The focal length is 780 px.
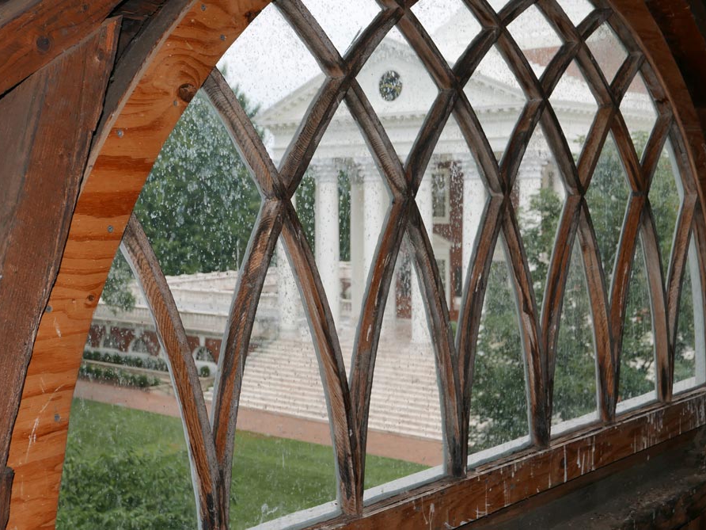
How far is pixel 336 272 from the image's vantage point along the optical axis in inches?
67.8

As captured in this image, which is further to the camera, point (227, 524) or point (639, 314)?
point (639, 314)

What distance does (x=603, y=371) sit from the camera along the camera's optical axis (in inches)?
96.9

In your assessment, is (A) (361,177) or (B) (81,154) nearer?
(B) (81,154)

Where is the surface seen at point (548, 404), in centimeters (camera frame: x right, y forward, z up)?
(56, 223, -40)

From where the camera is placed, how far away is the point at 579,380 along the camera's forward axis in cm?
243

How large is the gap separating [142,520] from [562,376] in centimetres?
141

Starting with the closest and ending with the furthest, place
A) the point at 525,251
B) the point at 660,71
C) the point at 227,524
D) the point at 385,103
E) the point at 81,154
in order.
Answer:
1. the point at 81,154
2. the point at 227,524
3. the point at 385,103
4. the point at 525,251
5. the point at 660,71

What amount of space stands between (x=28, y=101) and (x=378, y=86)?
34.9 inches

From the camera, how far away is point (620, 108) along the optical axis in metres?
2.55

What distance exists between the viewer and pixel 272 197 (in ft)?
5.07

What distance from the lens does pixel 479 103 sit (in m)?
2.03

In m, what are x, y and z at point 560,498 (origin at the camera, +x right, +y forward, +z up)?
(0.62, 2.30, -0.69)

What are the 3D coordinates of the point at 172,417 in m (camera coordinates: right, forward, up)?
(-0.33, 1.44, -0.28)

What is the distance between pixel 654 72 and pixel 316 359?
1.66m

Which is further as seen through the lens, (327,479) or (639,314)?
(639,314)

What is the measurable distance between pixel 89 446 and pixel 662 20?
7.25 ft

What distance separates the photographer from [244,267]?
1518 millimetres

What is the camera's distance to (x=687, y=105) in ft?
8.86

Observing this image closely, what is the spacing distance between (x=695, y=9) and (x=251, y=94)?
1730mm

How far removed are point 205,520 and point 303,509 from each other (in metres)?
0.26

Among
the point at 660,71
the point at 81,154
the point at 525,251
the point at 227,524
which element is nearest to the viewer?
the point at 81,154

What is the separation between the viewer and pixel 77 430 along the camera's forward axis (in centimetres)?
132
